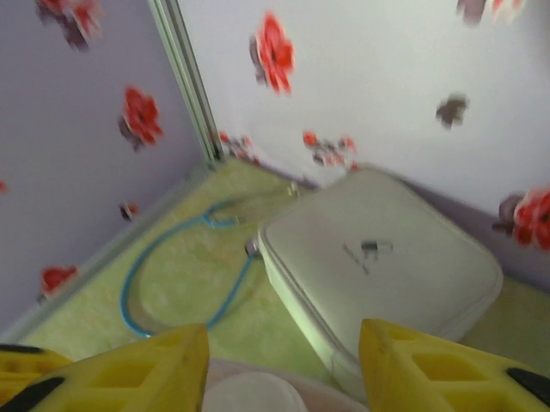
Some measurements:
Tell me the distance from the viewpoint to the spot at (x=98, y=181).
=> Around 60.1 cm.
As seen in the photo, which lies farther from the camera: the spot at (x=455, y=353) or the spot at (x=160, y=215)?
=> The spot at (x=160, y=215) is the more distant one.
Does the camera see the spot at (x=308, y=264) from a shorter distance than the spot at (x=155, y=248)? Write 1 for yes and 0 for no.
=> 1
Which of the spot at (x=461, y=281) or the spot at (x=131, y=299) is the shorter distance from the camera?
=> The spot at (x=461, y=281) is nearer.
distance the spot at (x=131, y=299) and the spot at (x=461, y=281)
=> 47.4 cm
